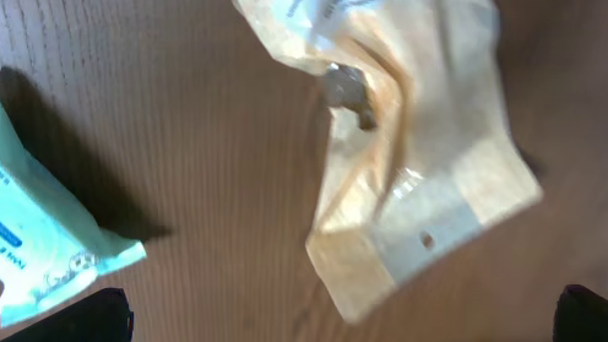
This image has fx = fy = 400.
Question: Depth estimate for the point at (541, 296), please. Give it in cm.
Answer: approx. 32.7 centimetres

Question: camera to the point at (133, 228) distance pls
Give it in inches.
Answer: approx. 10.2 inches

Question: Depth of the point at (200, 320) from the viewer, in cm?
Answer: approx. 30.8 centimetres

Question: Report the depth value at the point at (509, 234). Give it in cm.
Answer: approx. 28.8 centimetres

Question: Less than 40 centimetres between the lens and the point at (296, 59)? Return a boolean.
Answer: true

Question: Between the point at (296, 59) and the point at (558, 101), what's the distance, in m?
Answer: approx. 0.175 metres

